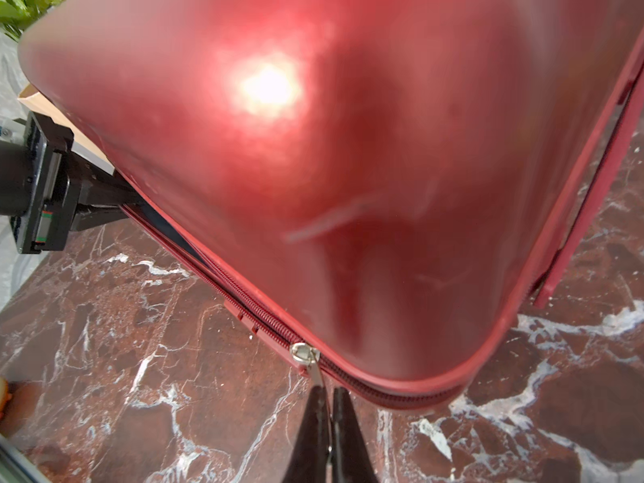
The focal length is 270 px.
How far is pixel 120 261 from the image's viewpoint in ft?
1.456

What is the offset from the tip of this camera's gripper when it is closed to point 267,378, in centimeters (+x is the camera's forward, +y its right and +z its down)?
(16.9, -5.5, 7.3)

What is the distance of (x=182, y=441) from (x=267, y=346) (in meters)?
0.111

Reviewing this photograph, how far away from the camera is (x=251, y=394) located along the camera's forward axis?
0.856 ft

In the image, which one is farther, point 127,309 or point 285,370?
point 127,309

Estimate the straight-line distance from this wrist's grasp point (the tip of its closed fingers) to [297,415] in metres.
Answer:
0.170

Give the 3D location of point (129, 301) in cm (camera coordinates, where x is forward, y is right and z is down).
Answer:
(38.7, -27.1, 7.9)

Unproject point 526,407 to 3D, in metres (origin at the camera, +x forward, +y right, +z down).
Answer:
(0.189, 0.146, 0.110)

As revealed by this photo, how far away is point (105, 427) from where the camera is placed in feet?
0.974

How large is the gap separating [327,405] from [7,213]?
302mm

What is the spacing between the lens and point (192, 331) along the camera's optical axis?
0.323 metres

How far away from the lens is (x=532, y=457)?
175 millimetres

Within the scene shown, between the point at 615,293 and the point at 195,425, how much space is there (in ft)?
1.237

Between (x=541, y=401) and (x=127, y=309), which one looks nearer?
(x=541, y=401)

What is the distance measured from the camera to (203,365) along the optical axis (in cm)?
29.4

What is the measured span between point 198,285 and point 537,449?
14.21 inches

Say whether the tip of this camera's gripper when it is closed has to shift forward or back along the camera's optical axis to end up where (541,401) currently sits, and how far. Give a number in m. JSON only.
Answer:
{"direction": "forward", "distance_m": 0.093}

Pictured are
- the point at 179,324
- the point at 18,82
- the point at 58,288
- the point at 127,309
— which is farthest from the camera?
the point at 18,82

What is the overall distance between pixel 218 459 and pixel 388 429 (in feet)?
0.502

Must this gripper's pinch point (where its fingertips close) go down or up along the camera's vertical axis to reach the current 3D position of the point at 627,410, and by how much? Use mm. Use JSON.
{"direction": "down", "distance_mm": 51}

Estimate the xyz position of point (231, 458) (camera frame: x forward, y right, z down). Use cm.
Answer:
(23.8, -7.9, 17.7)

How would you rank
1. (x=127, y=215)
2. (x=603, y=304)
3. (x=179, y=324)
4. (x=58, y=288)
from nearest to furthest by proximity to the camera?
(x=603, y=304)
(x=127, y=215)
(x=179, y=324)
(x=58, y=288)

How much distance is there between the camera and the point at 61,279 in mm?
475

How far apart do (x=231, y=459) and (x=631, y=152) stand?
0.457 m

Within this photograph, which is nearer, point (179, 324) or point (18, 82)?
point (179, 324)

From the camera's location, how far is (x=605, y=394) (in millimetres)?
178

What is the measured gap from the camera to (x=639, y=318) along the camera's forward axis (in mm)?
192
